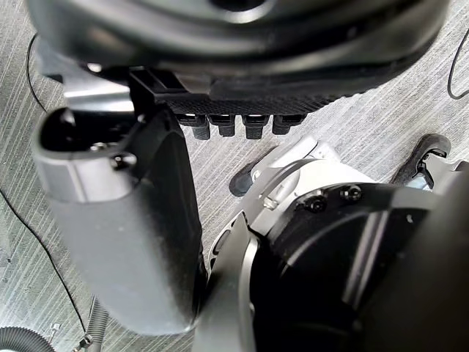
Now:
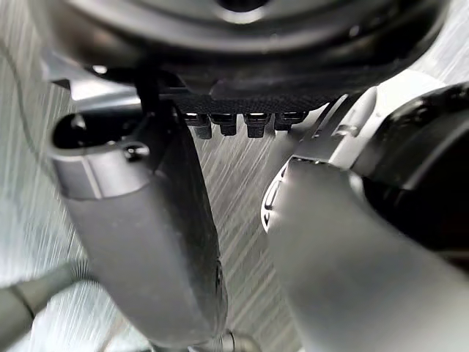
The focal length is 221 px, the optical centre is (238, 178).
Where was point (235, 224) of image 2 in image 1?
hidden
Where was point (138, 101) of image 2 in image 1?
moved
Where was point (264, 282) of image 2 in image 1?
hidden
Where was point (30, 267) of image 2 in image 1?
out of view
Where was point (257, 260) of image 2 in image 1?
hidden
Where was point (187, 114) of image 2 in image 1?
on the gripper
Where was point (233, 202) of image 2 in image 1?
hidden
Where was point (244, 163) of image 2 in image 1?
hidden
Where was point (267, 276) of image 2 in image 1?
hidden
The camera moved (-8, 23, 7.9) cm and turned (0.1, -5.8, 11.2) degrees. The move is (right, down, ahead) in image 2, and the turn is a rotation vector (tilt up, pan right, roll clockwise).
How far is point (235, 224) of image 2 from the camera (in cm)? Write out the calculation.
In image 1: hidden, so can't triangulate
Depth ≈ 70.5 cm
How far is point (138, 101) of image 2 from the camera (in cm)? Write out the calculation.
In image 1: it moved, so can't triangulate
Depth ≈ 4.8 cm
